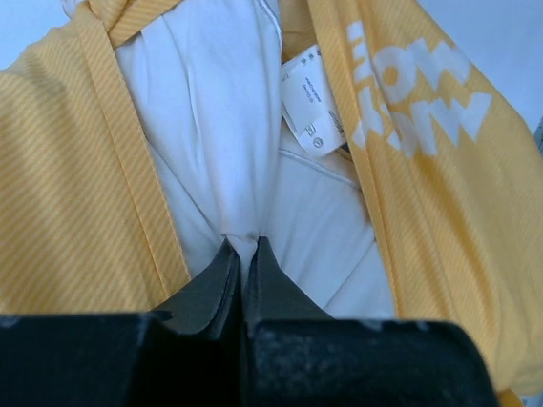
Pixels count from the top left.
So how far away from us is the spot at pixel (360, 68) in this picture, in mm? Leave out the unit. 180
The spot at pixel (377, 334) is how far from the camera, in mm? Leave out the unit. 33
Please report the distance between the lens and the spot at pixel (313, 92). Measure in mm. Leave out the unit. 181
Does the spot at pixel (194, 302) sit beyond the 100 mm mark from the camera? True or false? false
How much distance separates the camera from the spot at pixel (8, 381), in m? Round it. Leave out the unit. 0.03
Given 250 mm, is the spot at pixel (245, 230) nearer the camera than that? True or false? true
